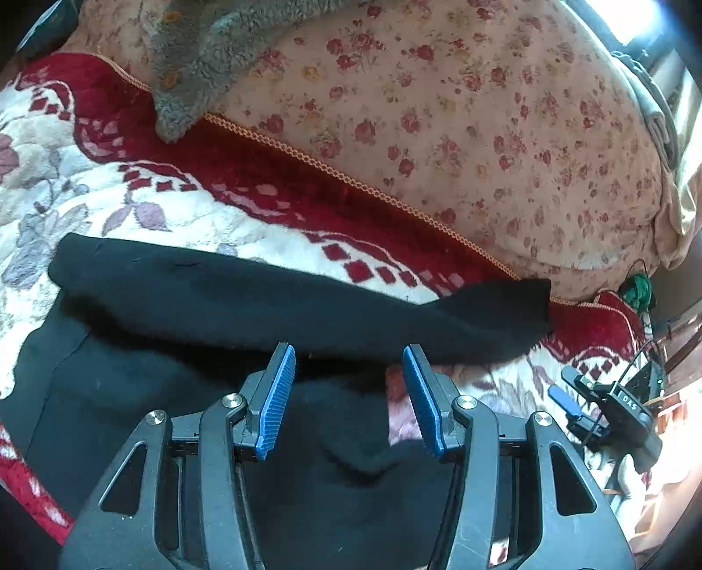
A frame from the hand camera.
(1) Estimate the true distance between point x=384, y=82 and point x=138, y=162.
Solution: around 325 mm
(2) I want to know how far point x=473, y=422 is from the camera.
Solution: around 66 mm
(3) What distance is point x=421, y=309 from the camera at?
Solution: around 196 mm
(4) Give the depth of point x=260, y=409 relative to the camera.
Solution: around 75 mm
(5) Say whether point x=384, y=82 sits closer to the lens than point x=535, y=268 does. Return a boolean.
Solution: true
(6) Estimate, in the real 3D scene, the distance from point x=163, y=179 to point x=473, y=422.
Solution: around 339 mm
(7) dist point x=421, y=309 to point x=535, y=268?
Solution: around 344 mm
